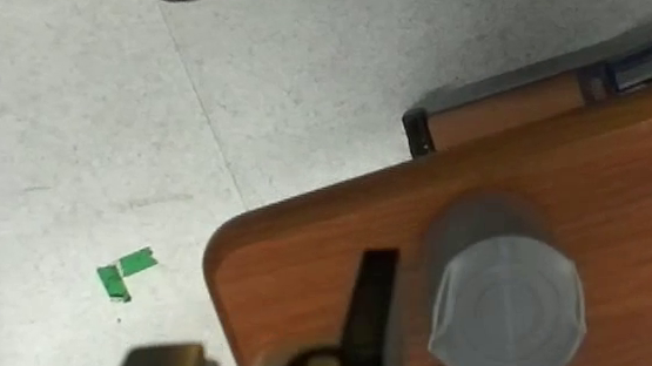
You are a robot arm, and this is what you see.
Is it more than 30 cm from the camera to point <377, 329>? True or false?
False
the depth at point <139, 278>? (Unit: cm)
About 108.3 cm
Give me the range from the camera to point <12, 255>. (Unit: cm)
About 109.6 cm
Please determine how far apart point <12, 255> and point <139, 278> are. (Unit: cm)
About 14.7 cm
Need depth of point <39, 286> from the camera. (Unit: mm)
About 1099 mm
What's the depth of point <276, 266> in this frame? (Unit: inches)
About 11.2 in
